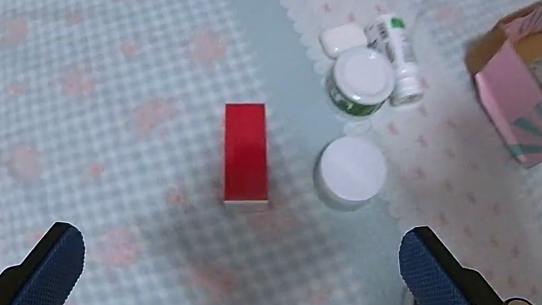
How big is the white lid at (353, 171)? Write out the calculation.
Real size ≈ 6.9 cm
Opposite edges: (353, 136), (353, 202)
Apparent size = 202 - 136 = 66 px
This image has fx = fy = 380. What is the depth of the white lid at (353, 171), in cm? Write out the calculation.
Depth = focal length * real size / apparent size = 380 * 6.9 / 66 = 39.7 cm
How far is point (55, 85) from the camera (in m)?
0.467
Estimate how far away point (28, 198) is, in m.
0.406
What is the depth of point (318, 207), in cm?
40.3
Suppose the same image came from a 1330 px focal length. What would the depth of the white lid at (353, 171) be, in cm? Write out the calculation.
Depth = focal length * real size / apparent size = 1330 * 6.9 / 66 = 139.0 cm
